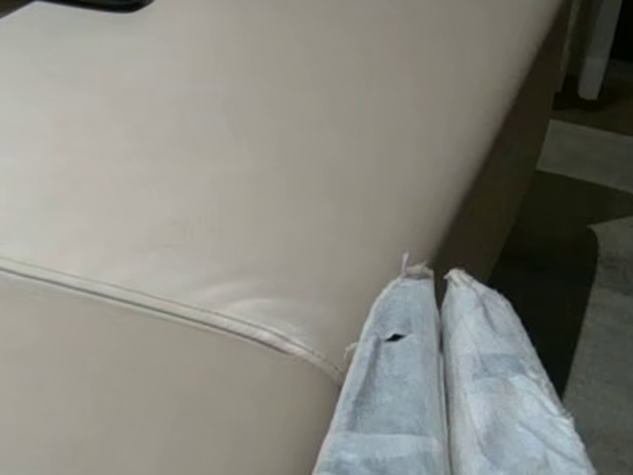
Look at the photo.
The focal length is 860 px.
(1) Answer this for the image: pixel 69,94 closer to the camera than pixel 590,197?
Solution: yes
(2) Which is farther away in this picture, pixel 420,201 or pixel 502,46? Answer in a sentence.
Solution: That would be pixel 502,46.
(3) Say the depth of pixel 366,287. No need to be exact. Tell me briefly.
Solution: Roughly 532 millimeters from the viewpoint.
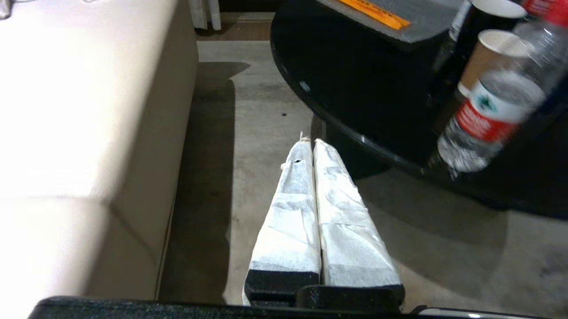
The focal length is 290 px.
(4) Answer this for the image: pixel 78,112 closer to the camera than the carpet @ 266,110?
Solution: yes
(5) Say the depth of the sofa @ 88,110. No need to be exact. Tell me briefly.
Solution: Roughly 452 millimeters from the viewpoint.
